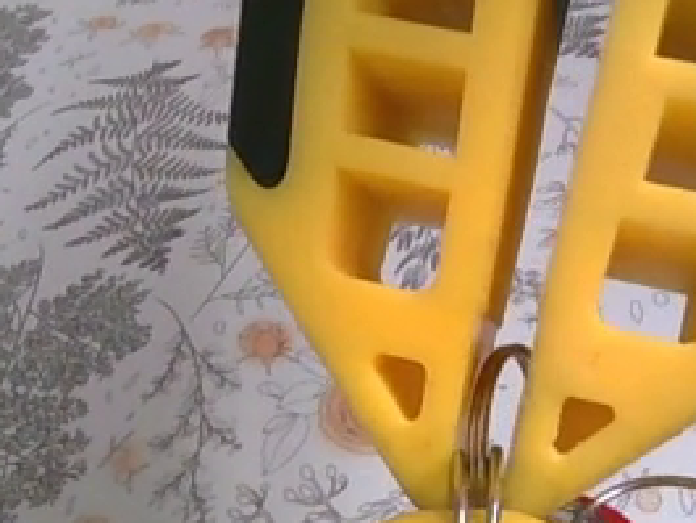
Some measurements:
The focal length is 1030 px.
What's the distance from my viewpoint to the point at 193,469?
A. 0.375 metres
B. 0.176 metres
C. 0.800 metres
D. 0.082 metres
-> A
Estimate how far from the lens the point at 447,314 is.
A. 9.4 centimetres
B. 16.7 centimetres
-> A
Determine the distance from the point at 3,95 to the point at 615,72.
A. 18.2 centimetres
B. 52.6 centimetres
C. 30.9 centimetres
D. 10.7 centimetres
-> B
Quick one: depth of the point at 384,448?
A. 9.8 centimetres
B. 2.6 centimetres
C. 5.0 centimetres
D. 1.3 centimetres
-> A
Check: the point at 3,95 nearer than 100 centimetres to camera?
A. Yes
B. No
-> A
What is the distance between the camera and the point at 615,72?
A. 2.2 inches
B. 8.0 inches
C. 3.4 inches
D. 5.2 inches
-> C
